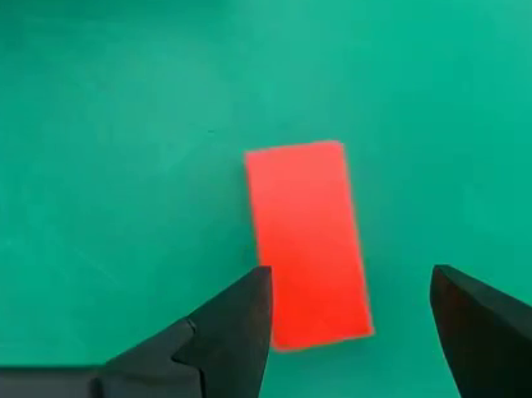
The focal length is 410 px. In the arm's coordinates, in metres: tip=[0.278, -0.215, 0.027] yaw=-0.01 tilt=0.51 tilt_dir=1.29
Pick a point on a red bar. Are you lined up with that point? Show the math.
Red bar: pixel (308, 244)
Where the gripper would land: (346, 282)
Offset right in the image ≈ -0.010 m
Offset up in the image ≈ 0.011 m
Image right, in the arm's axes = (cos(yaw), sin(yaw)) = (cos(-0.01), sin(-0.01)) = (1.000, -0.010)
Image up, in the arm's axes = (-sin(yaw), cos(yaw)) = (0.010, 1.000)
Move = offset right × image right + offset up × image up = -0.010 × (1.000, -0.010) + 0.011 × (0.010, 1.000) = (-0.010, 0.011) m
New position = tip + move = (0.278, -0.215) + (-0.010, 0.011) = (0.268, -0.204) m
Distance to move = √((-0.010)² + 0.011²) = 0.015 m
Lined up (within 0.02 m)? 0.015 < 0.02, so yes
